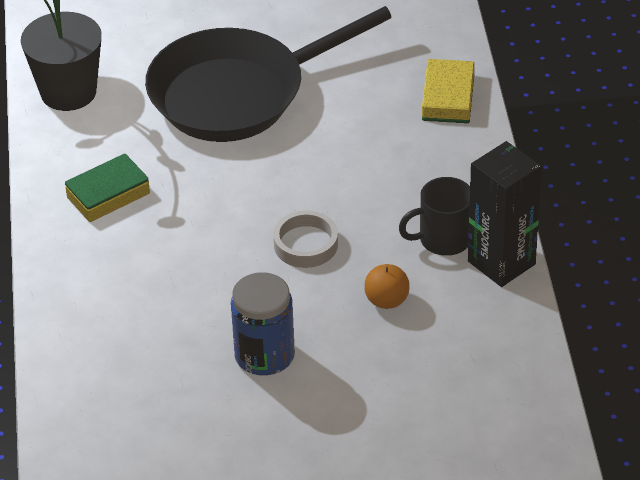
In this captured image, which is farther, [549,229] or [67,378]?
[549,229]

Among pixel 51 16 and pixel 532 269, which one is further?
pixel 51 16

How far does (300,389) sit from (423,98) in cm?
58.7

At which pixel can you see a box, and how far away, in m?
[504,213], 3.100 m

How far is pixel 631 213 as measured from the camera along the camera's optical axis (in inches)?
165.27

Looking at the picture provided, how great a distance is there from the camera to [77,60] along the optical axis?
3.403 m

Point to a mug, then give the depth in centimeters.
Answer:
[441, 216], 319.7 centimeters

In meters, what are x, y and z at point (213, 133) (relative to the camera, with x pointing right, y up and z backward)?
(-0.160, 0.160, -3.397)

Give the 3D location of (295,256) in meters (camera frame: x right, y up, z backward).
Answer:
(-0.035, -0.024, -3.228)

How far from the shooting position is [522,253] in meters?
3.191

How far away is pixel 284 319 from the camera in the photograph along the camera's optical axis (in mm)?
3031

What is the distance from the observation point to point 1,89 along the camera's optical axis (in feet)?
14.716

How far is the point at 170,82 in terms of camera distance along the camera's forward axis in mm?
3524

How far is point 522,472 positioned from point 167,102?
2.923 feet

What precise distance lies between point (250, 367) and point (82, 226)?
0.391 meters

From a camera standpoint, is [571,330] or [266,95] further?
[571,330]

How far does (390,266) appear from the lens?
124.41 inches

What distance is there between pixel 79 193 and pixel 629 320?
1157 millimetres

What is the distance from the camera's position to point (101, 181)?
333.0 centimetres
